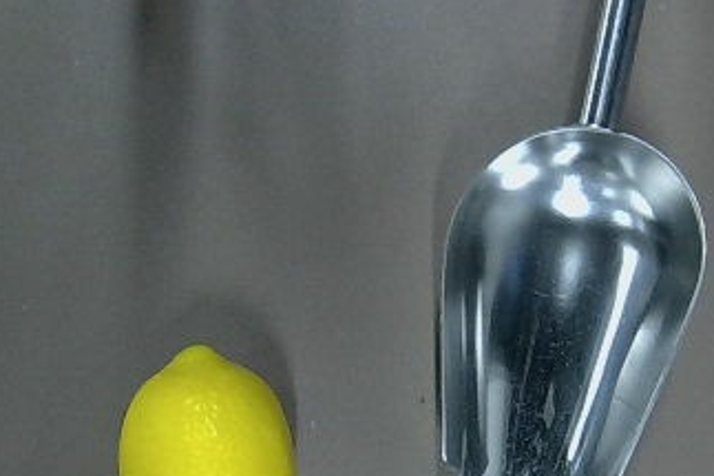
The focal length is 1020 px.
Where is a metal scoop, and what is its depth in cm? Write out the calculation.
Position in the image: (573, 262)
Opposite edges: (500, 156), (702, 228)
Apparent size = sqrt((702 - 500)**2 + (228 - 156)**2) = 214 px
Physical size ~ 8.0 cm
Depth = focal length * physical size / apparent size = 1020 * 8.0 / 214 = 38.1 cm
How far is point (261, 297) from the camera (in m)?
0.416
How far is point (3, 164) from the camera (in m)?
0.415
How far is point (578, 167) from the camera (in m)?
0.377
